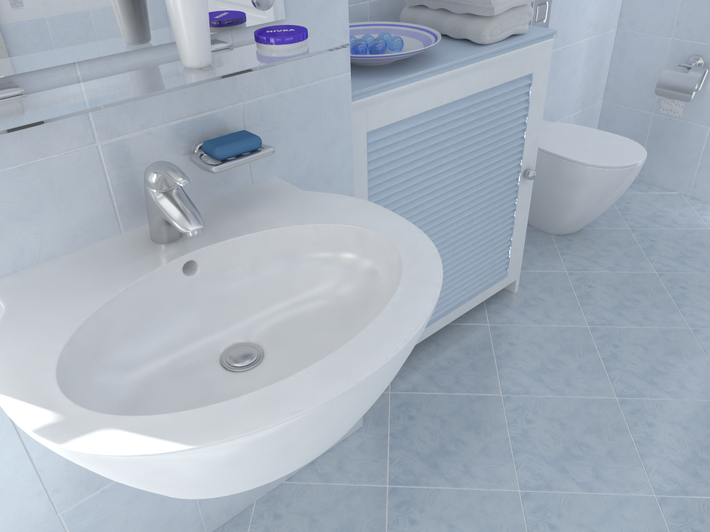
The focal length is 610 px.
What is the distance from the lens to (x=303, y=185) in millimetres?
1232

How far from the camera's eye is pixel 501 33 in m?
1.65

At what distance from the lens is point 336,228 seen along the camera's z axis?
103 centimetres

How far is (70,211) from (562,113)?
7.76 feet

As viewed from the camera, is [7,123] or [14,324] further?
[14,324]

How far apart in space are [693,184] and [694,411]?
143 centimetres

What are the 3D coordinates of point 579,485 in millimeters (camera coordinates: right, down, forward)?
(572, 558, 1564)

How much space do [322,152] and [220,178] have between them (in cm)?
23

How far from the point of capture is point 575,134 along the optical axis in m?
2.51

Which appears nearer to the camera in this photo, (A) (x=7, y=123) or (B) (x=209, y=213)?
(A) (x=7, y=123)

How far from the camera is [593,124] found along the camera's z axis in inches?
118

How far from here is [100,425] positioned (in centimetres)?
67

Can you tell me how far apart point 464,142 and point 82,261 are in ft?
3.60

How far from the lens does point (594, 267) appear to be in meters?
2.38

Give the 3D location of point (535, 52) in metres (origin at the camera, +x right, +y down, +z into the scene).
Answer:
(0.51, -0.60, 1.74)

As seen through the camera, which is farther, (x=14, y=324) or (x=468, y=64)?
(x=468, y=64)

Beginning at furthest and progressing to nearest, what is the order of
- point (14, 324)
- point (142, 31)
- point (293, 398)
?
point (142, 31), point (14, 324), point (293, 398)

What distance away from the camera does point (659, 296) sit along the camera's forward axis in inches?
87.2

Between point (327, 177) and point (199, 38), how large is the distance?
478mm

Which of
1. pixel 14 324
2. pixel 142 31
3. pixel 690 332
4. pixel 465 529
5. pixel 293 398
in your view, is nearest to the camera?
pixel 293 398

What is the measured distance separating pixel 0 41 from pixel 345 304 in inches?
23.9

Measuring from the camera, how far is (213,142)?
3.28ft

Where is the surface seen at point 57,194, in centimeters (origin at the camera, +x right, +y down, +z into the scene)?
(-44, -11, 92)
